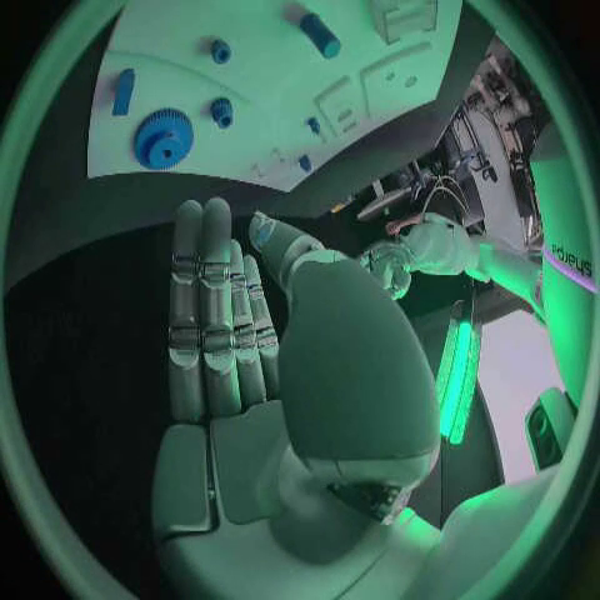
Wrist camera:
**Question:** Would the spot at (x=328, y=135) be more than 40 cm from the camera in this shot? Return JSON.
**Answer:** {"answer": false}

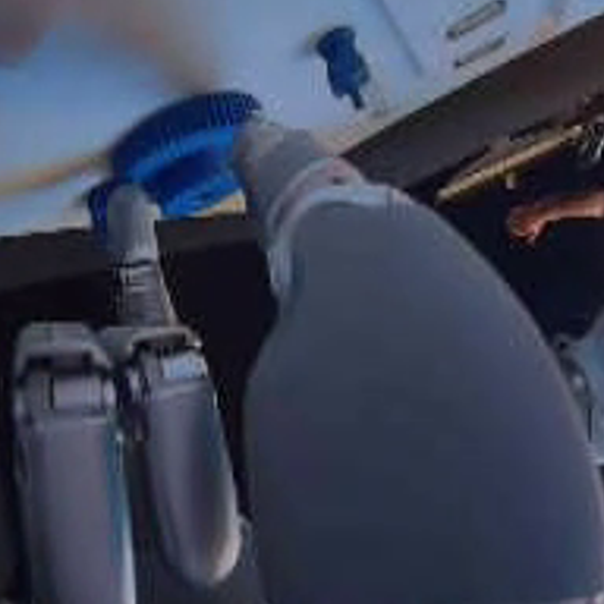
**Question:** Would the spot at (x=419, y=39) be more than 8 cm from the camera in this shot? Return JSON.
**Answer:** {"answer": true}

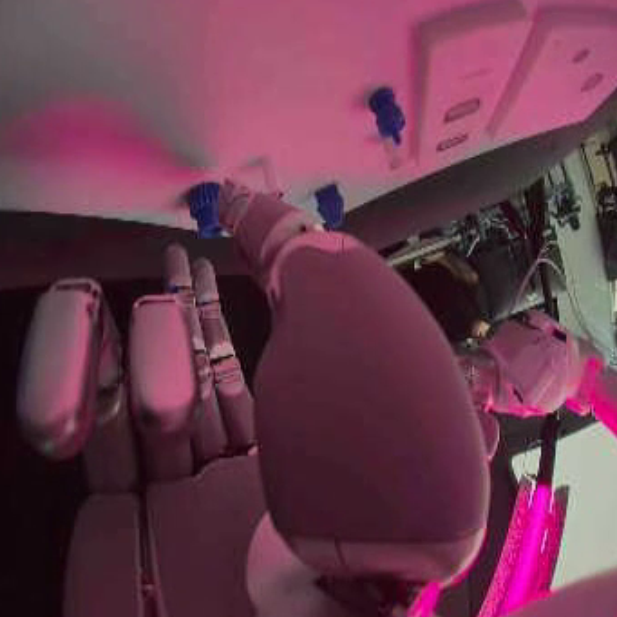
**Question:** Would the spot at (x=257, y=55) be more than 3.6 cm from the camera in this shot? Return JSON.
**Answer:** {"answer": true}

